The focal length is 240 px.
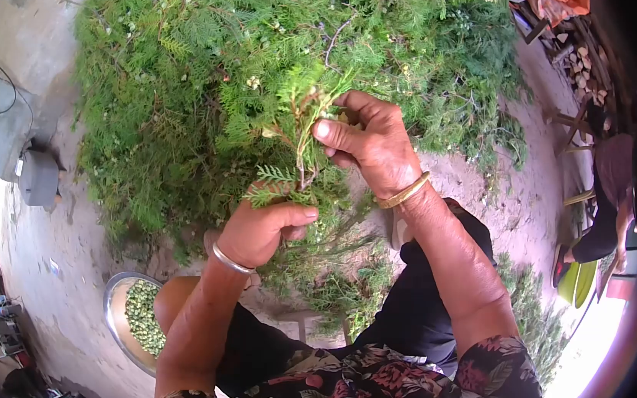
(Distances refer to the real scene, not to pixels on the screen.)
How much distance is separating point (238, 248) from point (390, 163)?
0.168 meters

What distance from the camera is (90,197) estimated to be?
685 mm

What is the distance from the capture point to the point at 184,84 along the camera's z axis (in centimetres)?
43.3

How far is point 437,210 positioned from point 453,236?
1.49 inches

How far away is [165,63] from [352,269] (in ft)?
2.481

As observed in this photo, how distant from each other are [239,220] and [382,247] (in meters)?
0.576

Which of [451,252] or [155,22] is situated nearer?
[451,252]

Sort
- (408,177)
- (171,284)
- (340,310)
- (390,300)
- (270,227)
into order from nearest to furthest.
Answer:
1. (408,177)
2. (270,227)
3. (171,284)
4. (390,300)
5. (340,310)

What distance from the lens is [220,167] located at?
23.60 inches

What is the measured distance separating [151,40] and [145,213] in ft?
1.609

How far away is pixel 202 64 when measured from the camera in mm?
422

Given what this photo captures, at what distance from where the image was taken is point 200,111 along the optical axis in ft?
1.594

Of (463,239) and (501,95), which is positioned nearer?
(463,239)

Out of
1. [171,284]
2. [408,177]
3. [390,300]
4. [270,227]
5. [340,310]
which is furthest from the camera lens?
[340,310]

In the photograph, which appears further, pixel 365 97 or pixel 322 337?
pixel 322 337

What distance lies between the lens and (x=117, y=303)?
57.8 cm

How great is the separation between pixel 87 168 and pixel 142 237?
0.375 m

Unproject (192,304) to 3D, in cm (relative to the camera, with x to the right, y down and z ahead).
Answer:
(-14.3, 12.8, 22.8)

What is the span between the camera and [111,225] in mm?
639

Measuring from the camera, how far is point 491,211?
718 mm

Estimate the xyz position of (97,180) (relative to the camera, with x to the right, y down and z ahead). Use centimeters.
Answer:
(-92.0, -5.3, 66.3)

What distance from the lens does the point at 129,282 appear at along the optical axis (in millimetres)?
616

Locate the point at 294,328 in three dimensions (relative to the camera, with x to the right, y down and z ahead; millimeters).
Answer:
(-68, 436, 700)
